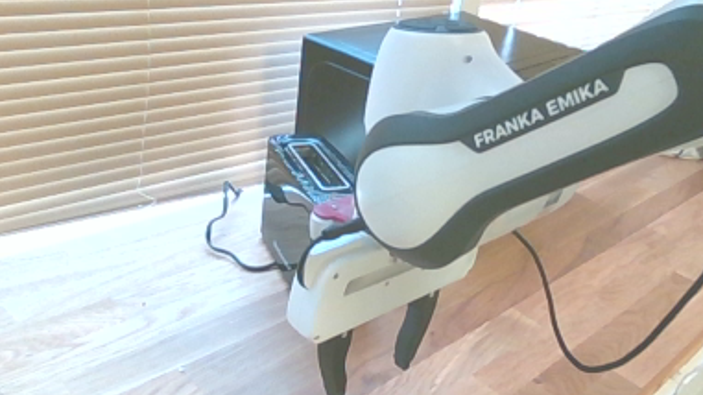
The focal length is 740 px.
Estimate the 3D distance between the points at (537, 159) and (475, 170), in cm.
3.9
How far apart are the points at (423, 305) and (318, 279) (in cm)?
15.5
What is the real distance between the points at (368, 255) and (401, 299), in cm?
7.8
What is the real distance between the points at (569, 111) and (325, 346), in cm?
35.2
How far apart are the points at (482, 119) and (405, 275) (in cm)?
25.8
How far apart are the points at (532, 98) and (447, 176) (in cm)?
6.9
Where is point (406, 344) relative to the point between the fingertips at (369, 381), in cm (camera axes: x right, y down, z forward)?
3.5, -3.2, 1.3
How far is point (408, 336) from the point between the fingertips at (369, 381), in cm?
5.5
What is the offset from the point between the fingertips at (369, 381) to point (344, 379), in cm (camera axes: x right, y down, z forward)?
-2.0, -1.5, -5.0
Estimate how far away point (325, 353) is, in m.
0.647
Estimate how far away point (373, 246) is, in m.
0.594
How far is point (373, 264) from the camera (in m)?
0.600
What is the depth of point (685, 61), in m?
0.350
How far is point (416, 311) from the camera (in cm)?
69.8
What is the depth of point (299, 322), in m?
0.585
